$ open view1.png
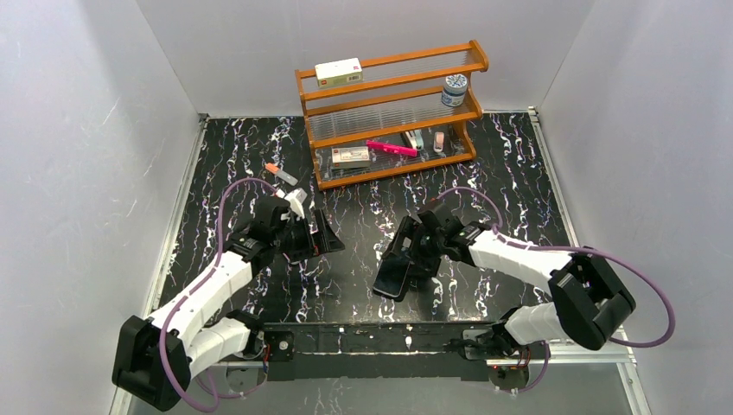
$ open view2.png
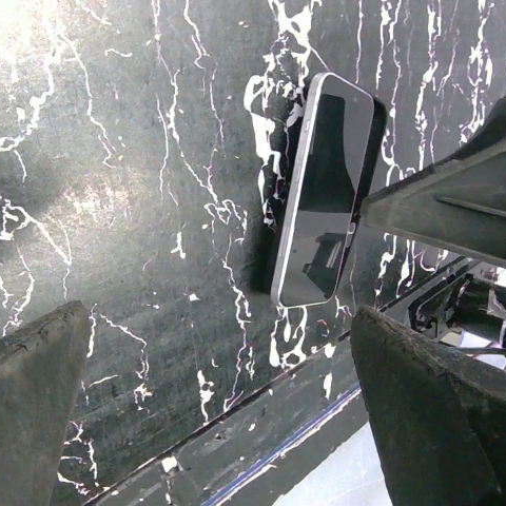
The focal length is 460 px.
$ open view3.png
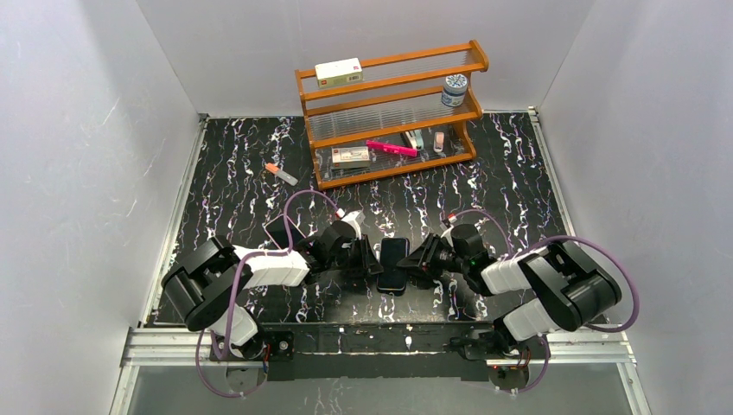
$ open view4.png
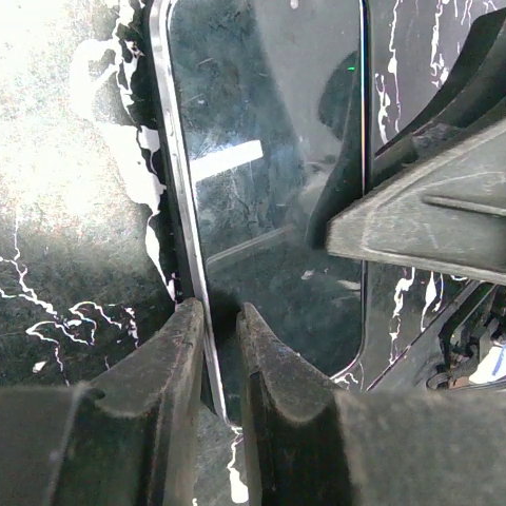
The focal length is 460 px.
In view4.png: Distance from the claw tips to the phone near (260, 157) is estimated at 51 mm.
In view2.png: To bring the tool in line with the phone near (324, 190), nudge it right.
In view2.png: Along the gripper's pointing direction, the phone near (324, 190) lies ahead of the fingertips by 136 mm.
